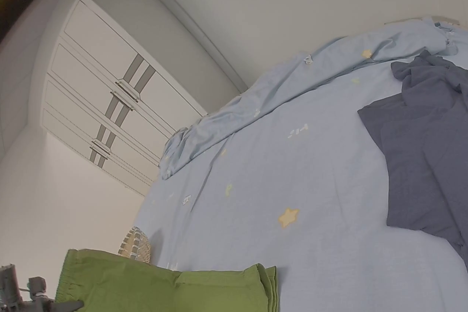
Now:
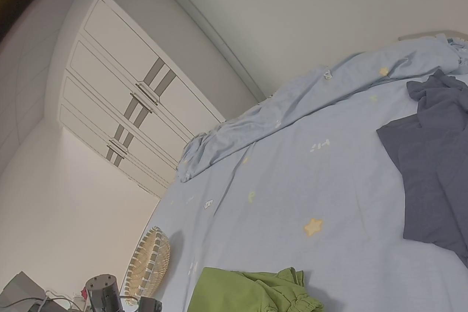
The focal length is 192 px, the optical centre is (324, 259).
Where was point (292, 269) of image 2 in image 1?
[259, 266]
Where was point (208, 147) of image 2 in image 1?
[188, 141]
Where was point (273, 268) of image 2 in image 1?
[241, 265]
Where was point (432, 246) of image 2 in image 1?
[420, 233]
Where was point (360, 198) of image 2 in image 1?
[339, 183]
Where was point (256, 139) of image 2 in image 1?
[235, 130]
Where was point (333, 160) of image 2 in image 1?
[311, 145]
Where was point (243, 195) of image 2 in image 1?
[219, 188]
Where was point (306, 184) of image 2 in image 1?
[282, 172]
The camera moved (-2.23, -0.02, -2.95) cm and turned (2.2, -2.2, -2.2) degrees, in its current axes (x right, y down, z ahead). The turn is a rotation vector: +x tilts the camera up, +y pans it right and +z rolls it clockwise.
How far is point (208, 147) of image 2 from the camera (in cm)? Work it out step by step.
In image 1: (188, 141)
Lens distortion: too large to triangulate
Estimated depth ~ 79.1 cm
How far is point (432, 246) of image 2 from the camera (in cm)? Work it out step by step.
In image 1: (420, 233)
Lens distortion: too large to triangulate
Estimated depth ~ 21.7 cm
